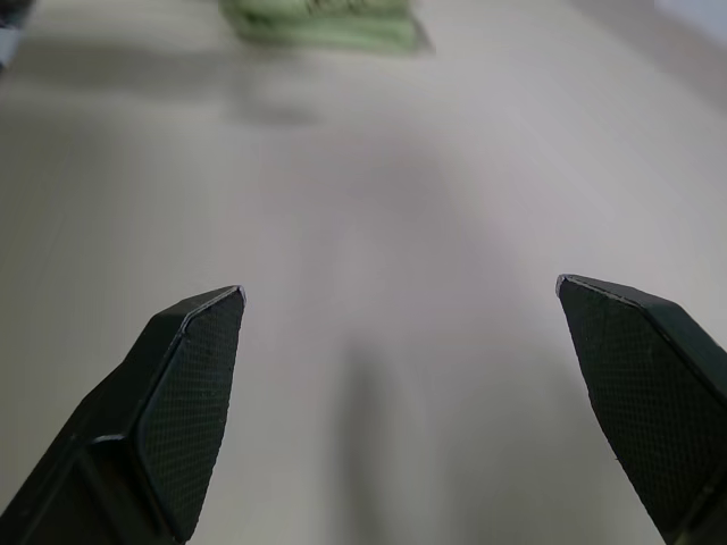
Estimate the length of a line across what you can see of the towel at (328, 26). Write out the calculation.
True span ≈ 16.4 cm
Edges: (233, 26), (416, 26)
Apparent span = 416 − 233 = 183 px
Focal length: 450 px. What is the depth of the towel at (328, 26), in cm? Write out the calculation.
Depth = focal length × true span ÷ apparent span = 450 × 16.4 ÷ 183 = 40.3 cm
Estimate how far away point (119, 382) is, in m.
0.06
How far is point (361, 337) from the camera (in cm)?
17.8
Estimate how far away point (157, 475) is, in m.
0.06
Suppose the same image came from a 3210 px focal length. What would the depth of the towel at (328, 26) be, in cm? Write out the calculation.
Depth = focal length × true span ÷ apparent span = 3210 × 16.4 ÷ 183 = 287.7 cm
